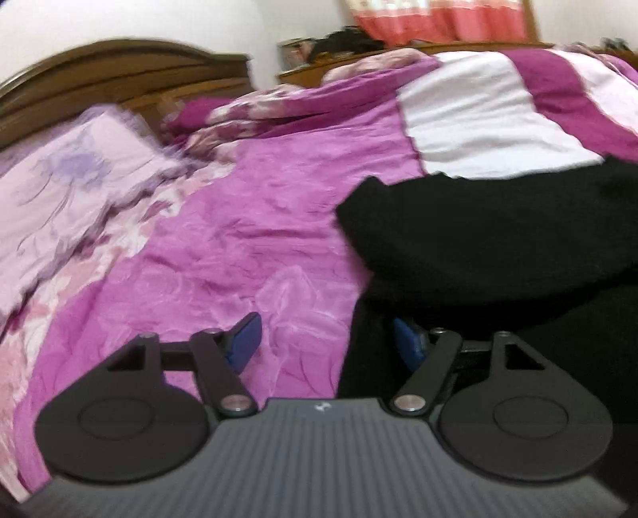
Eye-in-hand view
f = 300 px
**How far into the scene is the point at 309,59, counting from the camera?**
Maybe 221.7 centimeters.

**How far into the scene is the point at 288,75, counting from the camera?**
Maybe 222.2 centimeters.

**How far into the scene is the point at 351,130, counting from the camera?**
Maybe 60.9 centimeters.

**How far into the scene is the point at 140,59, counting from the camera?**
Maybe 91.8 centimeters.

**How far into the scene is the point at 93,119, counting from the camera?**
Maybe 67.2 centimeters.

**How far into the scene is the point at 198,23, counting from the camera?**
Maybe 127.8 centimeters.

